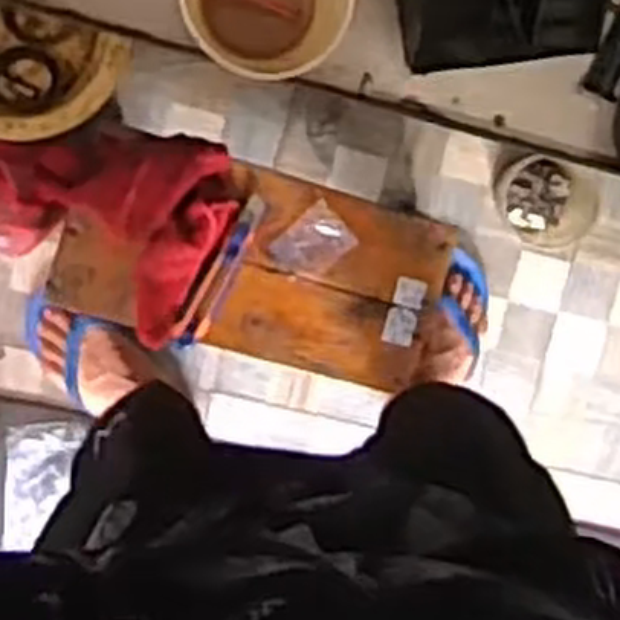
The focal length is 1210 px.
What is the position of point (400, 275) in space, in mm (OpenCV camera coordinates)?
(95, -36, 1259)

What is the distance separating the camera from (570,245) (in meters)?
1.475

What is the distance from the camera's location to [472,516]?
0.656 meters

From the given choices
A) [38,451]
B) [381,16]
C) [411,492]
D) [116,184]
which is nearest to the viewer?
[381,16]

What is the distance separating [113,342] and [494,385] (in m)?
0.472

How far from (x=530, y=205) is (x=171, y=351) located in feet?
1.535

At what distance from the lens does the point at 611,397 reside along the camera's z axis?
1.531 metres

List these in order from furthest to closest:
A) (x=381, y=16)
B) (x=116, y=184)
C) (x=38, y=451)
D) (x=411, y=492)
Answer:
(x=38, y=451) > (x=116, y=184) > (x=411, y=492) > (x=381, y=16)

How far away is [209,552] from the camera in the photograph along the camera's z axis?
39.8cm

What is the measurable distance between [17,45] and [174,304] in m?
0.559

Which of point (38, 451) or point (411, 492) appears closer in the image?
point (411, 492)

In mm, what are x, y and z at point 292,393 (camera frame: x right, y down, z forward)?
(-21, 101, 1489)

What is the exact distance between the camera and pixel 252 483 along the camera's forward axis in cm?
69.3

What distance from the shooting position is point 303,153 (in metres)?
1.432

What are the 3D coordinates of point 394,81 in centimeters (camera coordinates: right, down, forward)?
(4.2, -11.4, 59.7)

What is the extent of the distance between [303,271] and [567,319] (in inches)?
16.92

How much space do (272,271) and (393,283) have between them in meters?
0.127

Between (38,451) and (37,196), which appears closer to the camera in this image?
(37,196)

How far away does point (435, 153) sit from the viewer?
1.453m

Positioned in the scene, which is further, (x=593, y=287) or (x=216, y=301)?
(x=593, y=287)

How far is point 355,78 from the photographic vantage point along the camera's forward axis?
589 millimetres

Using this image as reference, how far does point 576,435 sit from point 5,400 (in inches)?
27.73

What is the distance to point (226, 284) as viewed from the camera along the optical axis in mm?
1239
